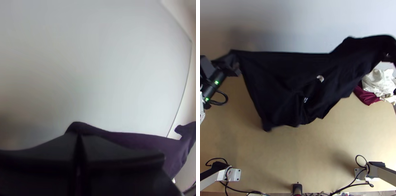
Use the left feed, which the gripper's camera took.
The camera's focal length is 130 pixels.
How far off is the spot at (28, 24) from whoever took this picture?
14.6 inches
Give me the depth of the spot at (1, 32).
13.0 inches
Less than 30 inches between the lens and the spot at (97, 44)?
yes
Relative to the camera, is the spot at (140, 38) farther off than the spot at (87, 41)?
yes
How far away from the viewer does the spot at (76, 108) sit?
21.9 inches
How far into the scene is the spot at (11, 39), counting from the camera?
14.0 inches
Judging from the image, how far is the spot at (97, 44) from the spot at (1, 32)?
16.0 inches
